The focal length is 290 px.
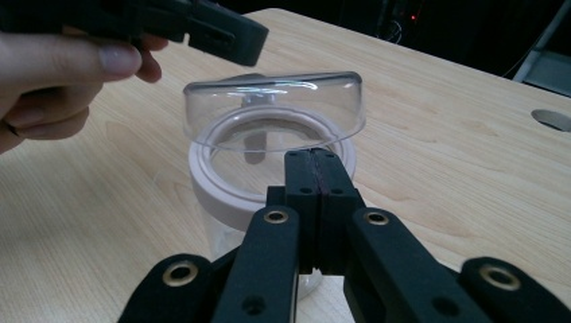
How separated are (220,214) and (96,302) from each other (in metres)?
0.122

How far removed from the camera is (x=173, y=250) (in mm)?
199

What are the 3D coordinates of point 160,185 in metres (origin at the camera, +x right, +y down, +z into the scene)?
(-0.103, 0.020, 0.243)

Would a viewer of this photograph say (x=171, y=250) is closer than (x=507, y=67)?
Yes

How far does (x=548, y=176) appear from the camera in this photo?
272 millimetres

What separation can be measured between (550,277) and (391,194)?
114mm

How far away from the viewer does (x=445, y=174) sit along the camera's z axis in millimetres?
269

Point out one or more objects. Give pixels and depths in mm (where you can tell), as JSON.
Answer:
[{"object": "clear domed lid", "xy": [276, 112]}, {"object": "white collar", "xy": [202, 176], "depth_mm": 113}, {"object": "jar", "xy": [222, 222], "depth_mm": 115}]

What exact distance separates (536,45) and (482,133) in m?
1.342

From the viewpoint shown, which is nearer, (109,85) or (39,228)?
(39,228)

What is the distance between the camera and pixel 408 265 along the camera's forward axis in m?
0.056

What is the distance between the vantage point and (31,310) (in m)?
0.167

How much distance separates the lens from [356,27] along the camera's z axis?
1498 mm

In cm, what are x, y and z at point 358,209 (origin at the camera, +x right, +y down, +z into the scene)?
(2.0, 1.3, 7.8)

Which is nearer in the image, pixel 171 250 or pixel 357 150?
pixel 171 250

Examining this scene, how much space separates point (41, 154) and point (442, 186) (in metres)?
0.363

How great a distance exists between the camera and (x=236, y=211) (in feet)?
0.346

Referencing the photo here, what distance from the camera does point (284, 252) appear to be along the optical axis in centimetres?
6.1
